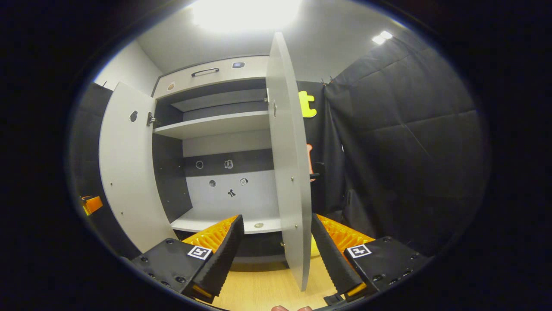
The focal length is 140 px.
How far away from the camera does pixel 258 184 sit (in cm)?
74.3

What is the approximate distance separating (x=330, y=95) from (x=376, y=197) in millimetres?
965

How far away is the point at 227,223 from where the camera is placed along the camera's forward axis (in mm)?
124

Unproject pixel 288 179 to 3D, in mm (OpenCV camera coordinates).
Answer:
(21, 41, 235)

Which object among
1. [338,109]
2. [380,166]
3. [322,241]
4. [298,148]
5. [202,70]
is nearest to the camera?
[322,241]

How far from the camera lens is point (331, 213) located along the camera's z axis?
0.98 meters

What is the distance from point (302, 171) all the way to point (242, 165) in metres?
0.59

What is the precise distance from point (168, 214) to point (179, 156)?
13.81 inches

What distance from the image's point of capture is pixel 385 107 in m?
0.53

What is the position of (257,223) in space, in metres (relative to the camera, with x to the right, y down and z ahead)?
(-0.082, 0.310, 0.525)

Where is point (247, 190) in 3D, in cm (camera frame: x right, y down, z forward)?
(-15.9, 19.5, 73.0)

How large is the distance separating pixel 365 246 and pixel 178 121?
0.84 metres

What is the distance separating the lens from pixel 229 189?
0.71 meters

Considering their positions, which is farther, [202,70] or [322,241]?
[202,70]

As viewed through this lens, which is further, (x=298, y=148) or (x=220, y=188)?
(x=220, y=188)

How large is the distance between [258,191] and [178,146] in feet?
1.74

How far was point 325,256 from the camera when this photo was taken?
8.1cm

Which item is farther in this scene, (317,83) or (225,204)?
(317,83)

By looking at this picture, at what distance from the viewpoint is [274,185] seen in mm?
760

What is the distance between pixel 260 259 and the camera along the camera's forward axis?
18.65 inches

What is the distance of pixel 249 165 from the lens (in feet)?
2.40

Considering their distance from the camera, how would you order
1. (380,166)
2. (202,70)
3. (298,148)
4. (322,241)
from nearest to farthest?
(322,241), (298,148), (202,70), (380,166)

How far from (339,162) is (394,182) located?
48.9cm
